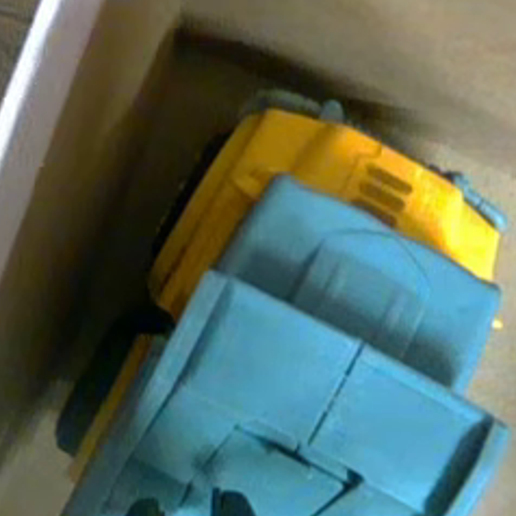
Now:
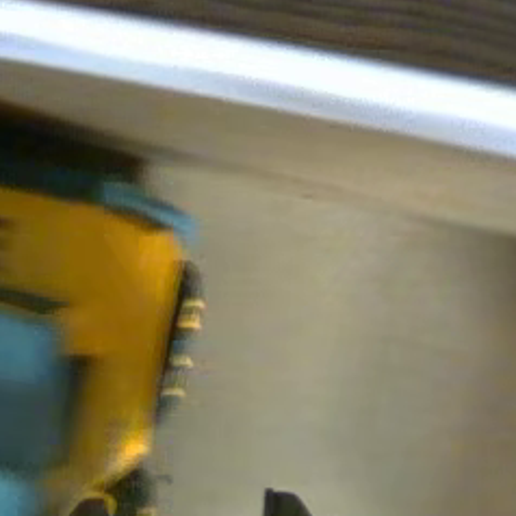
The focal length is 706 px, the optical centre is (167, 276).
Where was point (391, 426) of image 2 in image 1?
out of view
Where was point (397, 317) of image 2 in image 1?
out of view
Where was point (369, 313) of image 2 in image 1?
out of view
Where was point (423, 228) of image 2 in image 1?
out of view
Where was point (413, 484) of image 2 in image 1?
out of view
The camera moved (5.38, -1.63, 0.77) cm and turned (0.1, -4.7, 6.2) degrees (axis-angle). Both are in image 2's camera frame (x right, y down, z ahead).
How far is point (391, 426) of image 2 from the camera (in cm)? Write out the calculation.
In image 1: out of view, so can't triangulate
Depth by eye ~ 15.3 cm
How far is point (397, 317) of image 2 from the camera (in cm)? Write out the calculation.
In image 1: out of view, so can't triangulate
Depth by eye ~ 15.1 cm
